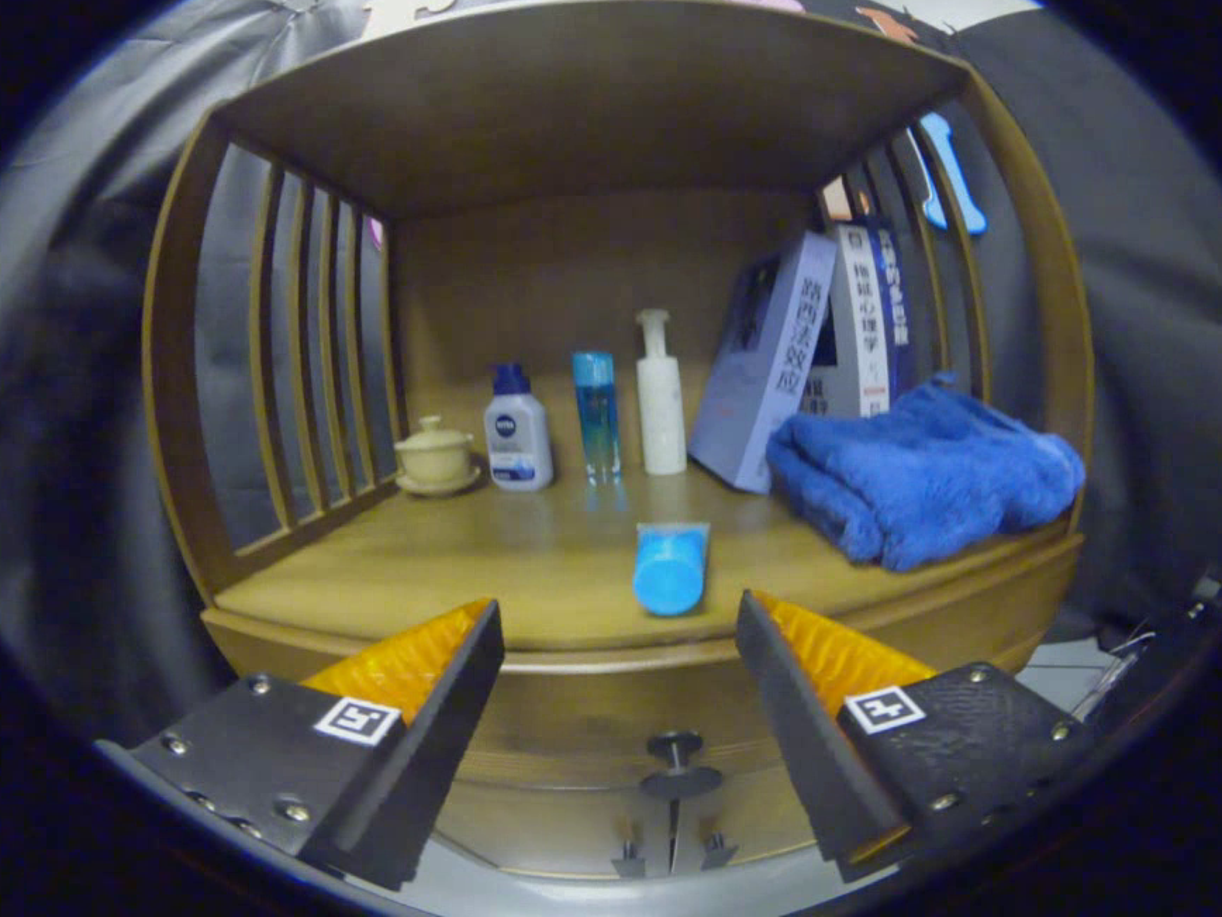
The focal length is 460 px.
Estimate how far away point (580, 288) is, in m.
0.50
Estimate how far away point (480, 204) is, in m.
0.47
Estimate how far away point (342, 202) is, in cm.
35.1
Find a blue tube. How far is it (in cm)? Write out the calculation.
Position in the image: (672, 568)
Edges: (634, 568), (706, 570)
Apparent size = sqrt((706 - 634)**2 + (570 - 568)**2) = 72 px
True size ~ 3.0 cm
Distance = focal length * true size / apparent size = 460 * 3.0 / 72 = 19.2 cm
